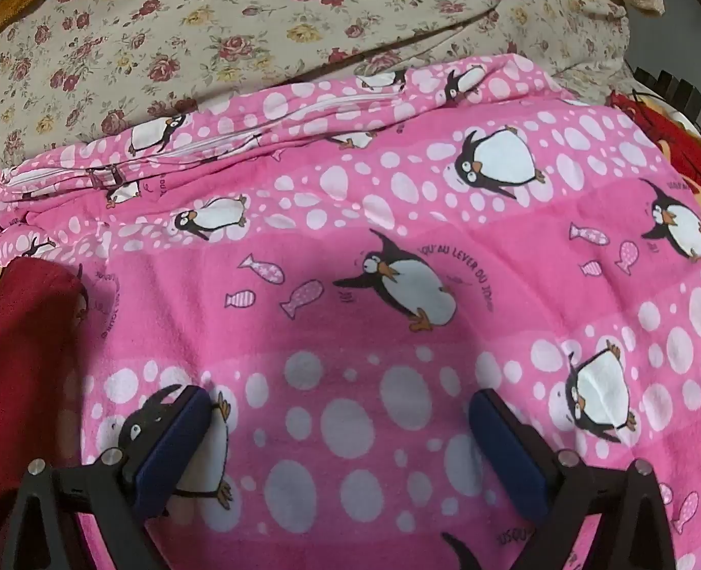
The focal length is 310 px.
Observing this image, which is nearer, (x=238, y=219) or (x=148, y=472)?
(x=148, y=472)

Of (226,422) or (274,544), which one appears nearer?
(274,544)

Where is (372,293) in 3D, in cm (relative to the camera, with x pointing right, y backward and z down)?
(0.9, -13.1, 0.3)

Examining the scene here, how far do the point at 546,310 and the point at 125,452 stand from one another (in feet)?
0.566

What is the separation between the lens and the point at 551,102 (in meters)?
0.171

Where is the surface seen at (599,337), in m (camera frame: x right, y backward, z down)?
(0.122, -0.115, 0.023)

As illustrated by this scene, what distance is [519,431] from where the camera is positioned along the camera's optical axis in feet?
0.246

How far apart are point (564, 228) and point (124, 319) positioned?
0.231 m

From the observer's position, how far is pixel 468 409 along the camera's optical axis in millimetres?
99

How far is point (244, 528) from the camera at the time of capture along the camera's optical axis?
6.6 centimetres

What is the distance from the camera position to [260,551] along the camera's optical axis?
0.061 metres

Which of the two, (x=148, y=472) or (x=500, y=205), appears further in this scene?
(x=500, y=205)

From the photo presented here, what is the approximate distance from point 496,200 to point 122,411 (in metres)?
0.206

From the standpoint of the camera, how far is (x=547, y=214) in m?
0.147

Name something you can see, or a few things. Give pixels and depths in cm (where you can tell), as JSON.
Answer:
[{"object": "garment", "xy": [5, 361]}, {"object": "zipper", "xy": [225, 138], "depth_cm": 19.4}]

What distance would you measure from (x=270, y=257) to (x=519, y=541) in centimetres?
15.8

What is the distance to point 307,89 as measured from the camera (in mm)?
198

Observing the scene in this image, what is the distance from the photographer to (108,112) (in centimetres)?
17.4
